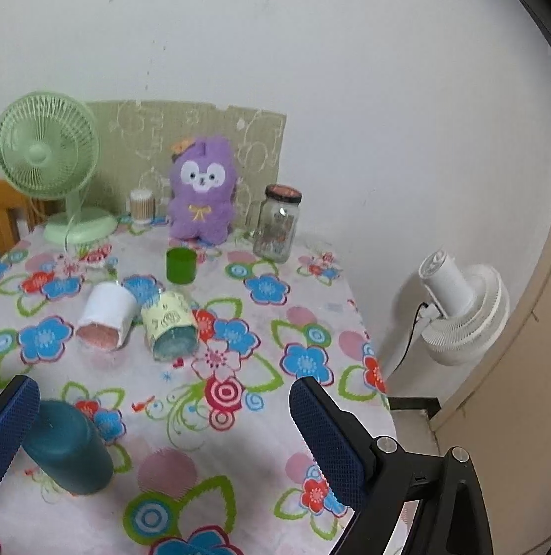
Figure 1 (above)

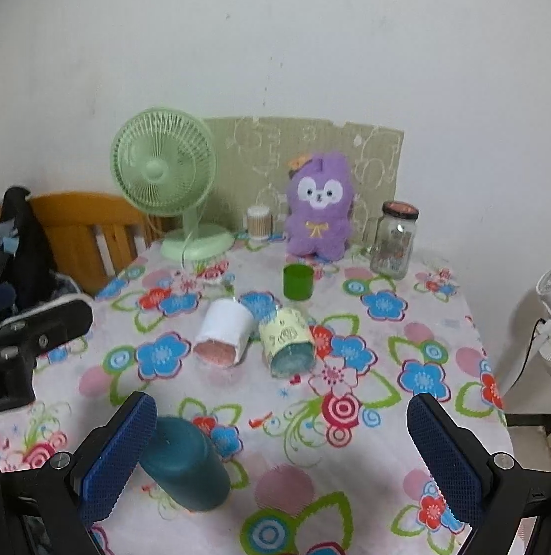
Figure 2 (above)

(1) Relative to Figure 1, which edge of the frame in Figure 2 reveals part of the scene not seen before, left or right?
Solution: left
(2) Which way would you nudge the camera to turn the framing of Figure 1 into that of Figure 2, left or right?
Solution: left
